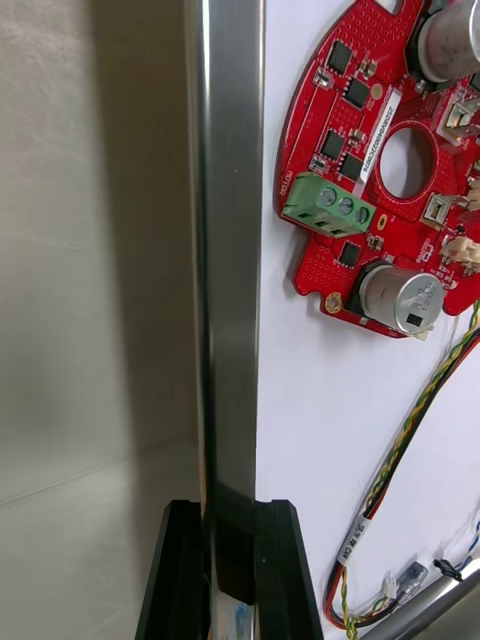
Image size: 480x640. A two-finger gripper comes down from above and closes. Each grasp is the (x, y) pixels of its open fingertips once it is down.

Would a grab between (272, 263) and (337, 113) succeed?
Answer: No

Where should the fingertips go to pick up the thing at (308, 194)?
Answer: [[313, 257], [352, 158]]

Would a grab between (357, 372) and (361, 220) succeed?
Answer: No

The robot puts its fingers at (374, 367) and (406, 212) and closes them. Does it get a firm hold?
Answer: Yes

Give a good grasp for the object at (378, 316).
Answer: [[369, 348], [411, 239]]

